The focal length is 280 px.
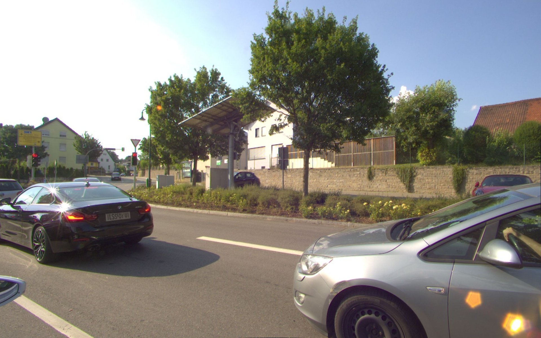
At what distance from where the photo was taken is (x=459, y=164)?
18.9 m

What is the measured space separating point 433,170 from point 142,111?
897 inches

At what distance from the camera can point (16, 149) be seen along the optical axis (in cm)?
4101

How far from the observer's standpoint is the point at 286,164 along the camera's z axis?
14280 millimetres

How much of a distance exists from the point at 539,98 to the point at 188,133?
135ft

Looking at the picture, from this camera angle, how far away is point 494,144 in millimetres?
18258

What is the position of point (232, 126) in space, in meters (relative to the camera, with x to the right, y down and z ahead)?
(-2.08, -2.53, 15.18)

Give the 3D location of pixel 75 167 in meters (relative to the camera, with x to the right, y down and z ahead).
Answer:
(-43.10, -1.36, 61.16)

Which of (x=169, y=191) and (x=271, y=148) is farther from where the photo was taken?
(x=271, y=148)

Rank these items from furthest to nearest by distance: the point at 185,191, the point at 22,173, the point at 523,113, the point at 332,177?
the point at 22,173, the point at 523,113, the point at 332,177, the point at 185,191

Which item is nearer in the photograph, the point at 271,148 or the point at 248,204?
the point at 248,204

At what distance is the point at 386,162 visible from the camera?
24.7m

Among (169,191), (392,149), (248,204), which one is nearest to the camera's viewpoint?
(248,204)

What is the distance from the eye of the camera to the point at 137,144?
2479 centimetres

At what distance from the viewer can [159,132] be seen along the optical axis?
56.9 ft

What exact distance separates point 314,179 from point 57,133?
59.8 m

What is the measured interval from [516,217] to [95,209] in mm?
5653

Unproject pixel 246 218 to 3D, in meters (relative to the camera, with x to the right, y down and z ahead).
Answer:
(-0.88, 1.54, 10.08)

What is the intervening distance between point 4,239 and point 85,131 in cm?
5774

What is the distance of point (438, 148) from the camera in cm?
2134

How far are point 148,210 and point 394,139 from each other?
23.1 m

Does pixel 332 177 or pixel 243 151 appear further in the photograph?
pixel 332 177

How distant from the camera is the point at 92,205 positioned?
15.7 feet
